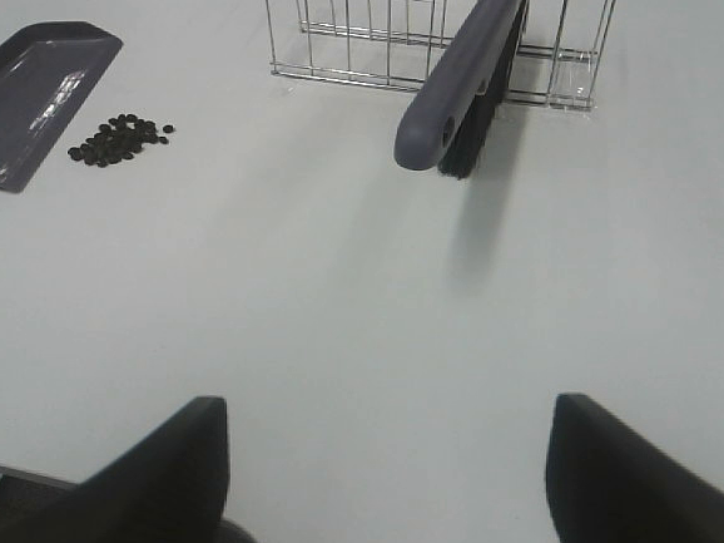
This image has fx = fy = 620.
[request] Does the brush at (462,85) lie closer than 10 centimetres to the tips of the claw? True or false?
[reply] false
